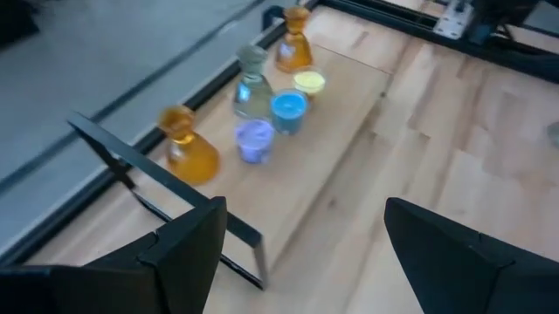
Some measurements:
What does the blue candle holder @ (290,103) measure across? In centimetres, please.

approximately 4.7 centimetres

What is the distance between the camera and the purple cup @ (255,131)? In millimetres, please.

approximately 367 millimetres

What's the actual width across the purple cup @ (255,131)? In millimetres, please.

approximately 45 millimetres

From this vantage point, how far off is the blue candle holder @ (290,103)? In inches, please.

approximately 15.5 inches

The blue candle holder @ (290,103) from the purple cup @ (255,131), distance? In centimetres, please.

approximately 6.7 centimetres

